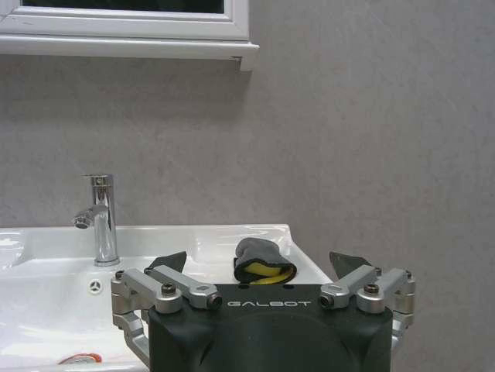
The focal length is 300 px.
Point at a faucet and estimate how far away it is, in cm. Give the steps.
Pixel: (100, 221)
Opposite edges: (90, 174), (98, 265)
Apparent size = √((98 − 90)² + (265 − 174)²) = 91 px
Real size ≈ 18.9 cm
Depth = focal length × real size ÷ apparent size = 300 × 18.9 ÷ 91 = 62.3 cm
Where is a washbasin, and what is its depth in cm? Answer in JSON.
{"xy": [56, 309], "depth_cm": 55.9}
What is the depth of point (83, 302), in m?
0.566
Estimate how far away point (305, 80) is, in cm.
70.4
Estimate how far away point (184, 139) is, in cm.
69.2
